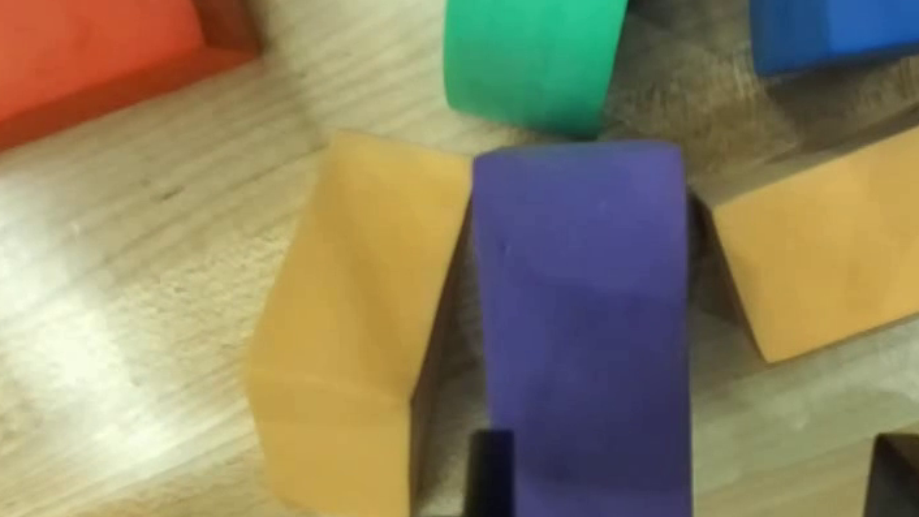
To carry the orange block at (917,219) over to the orange wedge at (356,330), should the arm head toward the left side of the frame?
Answer:
yes
If this photo were rotated 90 degrees clockwise, would the dark purple block at (590,356) end up above or below the orange wedge at (356,330)?
Answer:
below
If the image were displayed upside down on a monitor, which of the orange block at (917,219) or the dark purple block at (590,356) would a viewer see further down the screen?
Answer:
the orange block
To pan the camera from the orange block at (917,219) toward the dark purple block at (590,356), which way should it not turn, right or left?
Answer:
right
